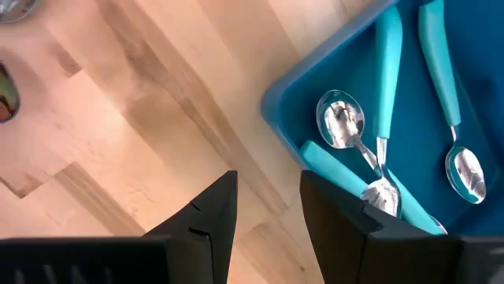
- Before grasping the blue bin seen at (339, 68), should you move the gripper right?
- Yep.
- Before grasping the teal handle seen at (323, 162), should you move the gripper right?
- Yep.
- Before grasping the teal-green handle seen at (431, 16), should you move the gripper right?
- Yep.
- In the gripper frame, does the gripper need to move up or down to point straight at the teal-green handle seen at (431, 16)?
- Up.
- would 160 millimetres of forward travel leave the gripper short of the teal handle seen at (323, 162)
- Nope.
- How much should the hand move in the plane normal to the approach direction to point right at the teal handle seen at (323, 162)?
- Right 4.4 centimetres, down 2.9 centimetres.
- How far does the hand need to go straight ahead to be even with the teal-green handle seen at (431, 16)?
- Around 13.0 centimetres.
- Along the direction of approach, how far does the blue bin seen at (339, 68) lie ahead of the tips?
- Around 11.9 centimetres.
